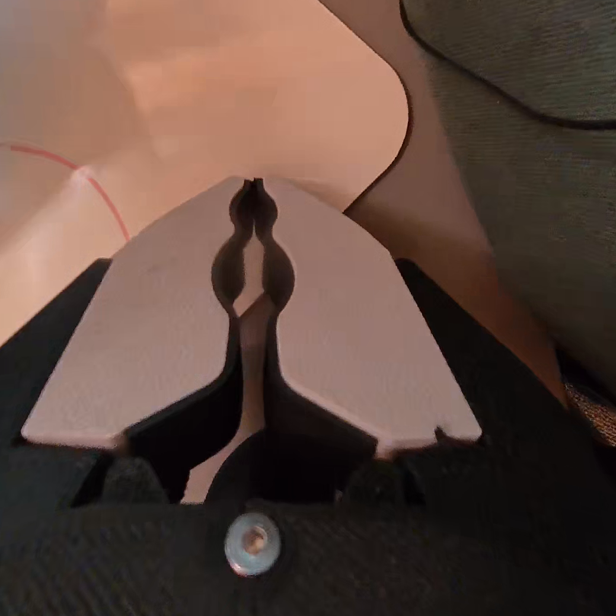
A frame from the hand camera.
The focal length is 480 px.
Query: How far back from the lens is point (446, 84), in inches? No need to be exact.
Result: 5
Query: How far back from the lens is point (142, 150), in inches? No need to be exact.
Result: 6
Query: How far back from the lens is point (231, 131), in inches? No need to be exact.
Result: 5
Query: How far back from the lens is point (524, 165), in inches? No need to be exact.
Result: 4
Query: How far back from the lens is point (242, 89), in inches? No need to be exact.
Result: 5
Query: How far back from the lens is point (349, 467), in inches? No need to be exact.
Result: 3
